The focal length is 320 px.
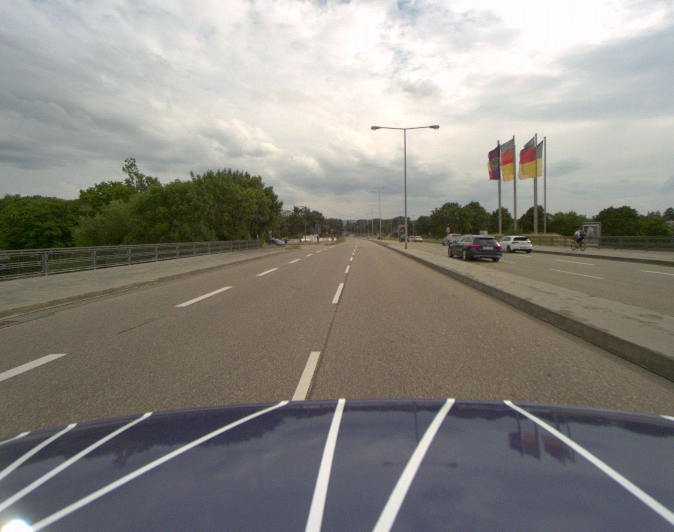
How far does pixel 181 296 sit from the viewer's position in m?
9.90

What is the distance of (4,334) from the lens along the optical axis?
6.49 meters

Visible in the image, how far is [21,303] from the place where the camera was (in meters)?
8.51

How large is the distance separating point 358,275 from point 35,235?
65.8 meters

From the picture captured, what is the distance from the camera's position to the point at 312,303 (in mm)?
8115

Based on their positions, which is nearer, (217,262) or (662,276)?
(662,276)

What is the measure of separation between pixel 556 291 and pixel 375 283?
17.1 ft

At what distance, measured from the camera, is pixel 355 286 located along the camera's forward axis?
1039 centimetres

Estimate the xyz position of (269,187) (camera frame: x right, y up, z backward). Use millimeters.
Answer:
(-8708, 10128, -40985)

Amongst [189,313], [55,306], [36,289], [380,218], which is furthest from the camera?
[380,218]

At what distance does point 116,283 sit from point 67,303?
3.39 metres

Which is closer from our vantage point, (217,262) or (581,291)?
(581,291)

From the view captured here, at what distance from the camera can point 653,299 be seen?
25.9 ft

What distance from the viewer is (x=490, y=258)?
15037 millimetres

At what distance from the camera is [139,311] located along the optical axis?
26.4 feet

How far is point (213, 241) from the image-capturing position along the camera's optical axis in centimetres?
2813

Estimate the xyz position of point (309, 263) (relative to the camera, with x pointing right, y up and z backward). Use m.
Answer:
(-1.60, 0.18, -19.19)

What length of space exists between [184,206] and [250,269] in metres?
14.2

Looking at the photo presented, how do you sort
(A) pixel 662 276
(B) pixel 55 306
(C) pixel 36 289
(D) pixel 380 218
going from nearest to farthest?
(B) pixel 55 306 < (C) pixel 36 289 < (A) pixel 662 276 < (D) pixel 380 218

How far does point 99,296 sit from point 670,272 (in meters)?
22.1

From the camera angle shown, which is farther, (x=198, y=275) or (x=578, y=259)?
(x=578, y=259)

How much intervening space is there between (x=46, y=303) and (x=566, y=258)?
2676cm

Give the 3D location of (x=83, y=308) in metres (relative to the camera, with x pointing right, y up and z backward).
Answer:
(-6.60, -1.08, -8.64)
